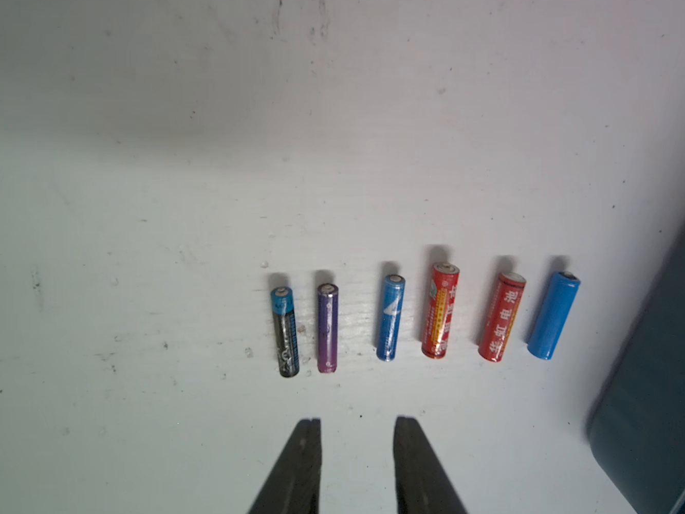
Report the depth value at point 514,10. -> That's 13.7 centimetres.
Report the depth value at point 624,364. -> That's 22.7 centimetres.
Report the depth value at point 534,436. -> That's 24.5 centimetres.
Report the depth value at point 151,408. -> That's 17.7 centimetres.
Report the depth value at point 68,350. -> That's 15.8 centimetres.
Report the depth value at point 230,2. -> That's 12.1 centimetres.
